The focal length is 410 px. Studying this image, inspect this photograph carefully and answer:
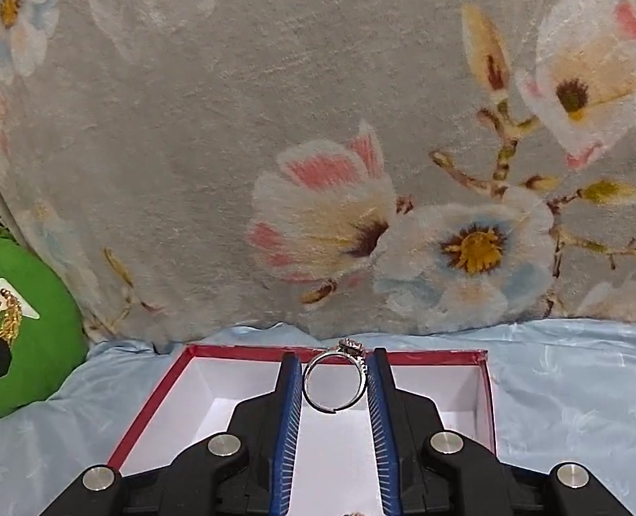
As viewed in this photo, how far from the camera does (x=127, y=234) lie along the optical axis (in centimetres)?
51.3

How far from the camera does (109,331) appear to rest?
0.651 metres

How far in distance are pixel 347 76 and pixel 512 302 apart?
329 millimetres

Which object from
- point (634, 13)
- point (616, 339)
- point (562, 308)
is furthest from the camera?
point (562, 308)

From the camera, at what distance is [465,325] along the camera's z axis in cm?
50.2

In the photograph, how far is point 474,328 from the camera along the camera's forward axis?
0.504 metres

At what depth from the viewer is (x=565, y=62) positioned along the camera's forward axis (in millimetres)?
299

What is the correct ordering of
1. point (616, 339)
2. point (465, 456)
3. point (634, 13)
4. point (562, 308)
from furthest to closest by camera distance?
1. point (562, 308)
2. point (616, 339)
3. point (634, 13)
4. point (465, 456)

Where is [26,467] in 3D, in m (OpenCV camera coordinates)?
(-0.398, 0.279, 0.406)

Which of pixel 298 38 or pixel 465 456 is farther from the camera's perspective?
pixel 298 38

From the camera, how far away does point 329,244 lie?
465 mm

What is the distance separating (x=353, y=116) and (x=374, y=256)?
166 mm

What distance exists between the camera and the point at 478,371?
372mm

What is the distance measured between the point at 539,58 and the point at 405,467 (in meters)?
0.367

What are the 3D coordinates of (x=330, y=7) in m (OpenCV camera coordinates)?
(0.009, -0.216, 0.313)

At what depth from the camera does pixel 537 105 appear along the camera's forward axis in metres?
0.328

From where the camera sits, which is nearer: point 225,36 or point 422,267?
point 225,36

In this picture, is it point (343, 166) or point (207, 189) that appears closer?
point (343, 166)

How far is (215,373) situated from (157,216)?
0.202 m

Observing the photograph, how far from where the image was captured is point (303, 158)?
40.4cm

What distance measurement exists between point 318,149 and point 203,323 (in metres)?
0.324

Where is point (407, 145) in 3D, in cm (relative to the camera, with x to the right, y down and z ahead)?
(8.5, -10.8, 38.2)

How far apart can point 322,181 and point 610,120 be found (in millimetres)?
302
